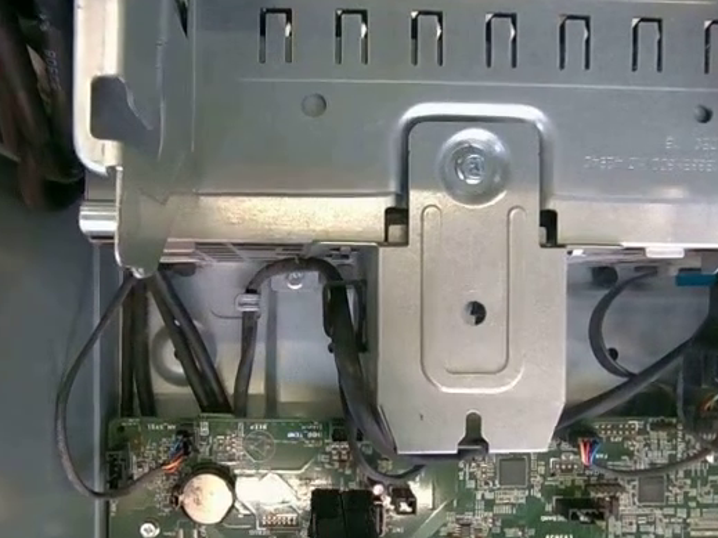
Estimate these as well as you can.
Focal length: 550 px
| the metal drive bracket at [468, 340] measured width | 4.7cm |
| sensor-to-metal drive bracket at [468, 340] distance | 13.7cm |
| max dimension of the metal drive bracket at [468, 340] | 7.3cm |
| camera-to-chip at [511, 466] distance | 22.1cm |
